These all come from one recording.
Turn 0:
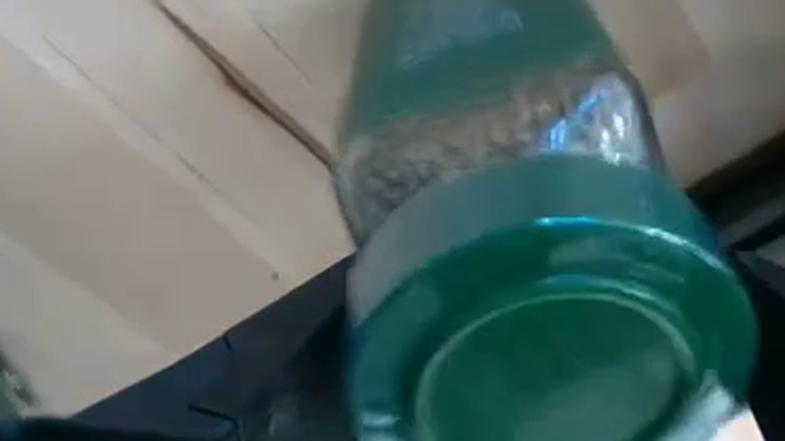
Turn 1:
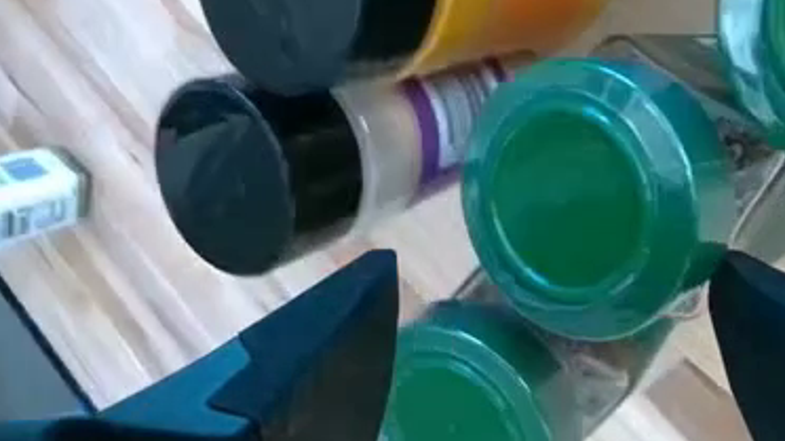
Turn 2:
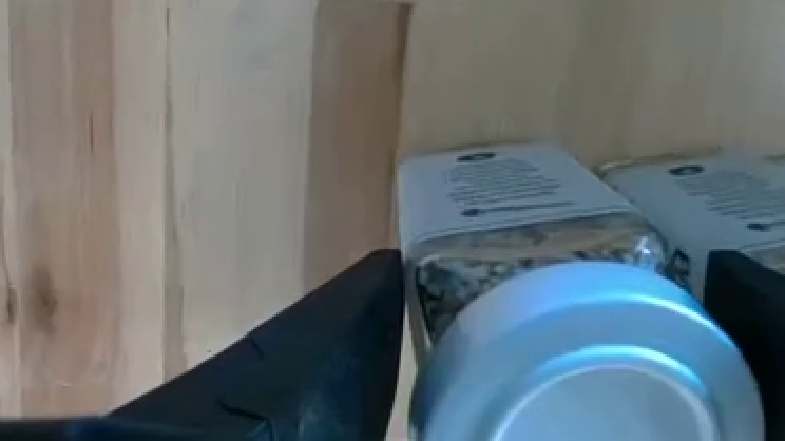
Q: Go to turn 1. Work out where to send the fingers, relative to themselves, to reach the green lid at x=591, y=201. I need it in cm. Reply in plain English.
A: To land the fingertips on the green lid at x=591, y=201, translate the gripper 0.4 centimetres right, 1.5 centimetres up and 0.5 centimetres back.
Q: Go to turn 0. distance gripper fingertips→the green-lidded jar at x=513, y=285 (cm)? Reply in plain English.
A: The Euclidean distance from the gripper fingertips to the green-lidded jar at x=513, y=285 is 4.1 centimetres.
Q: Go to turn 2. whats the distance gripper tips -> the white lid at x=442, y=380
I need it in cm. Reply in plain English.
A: The straight-line distance between the gripper tips and the white lid at x=442, y=380 is 3.4 centimetres.
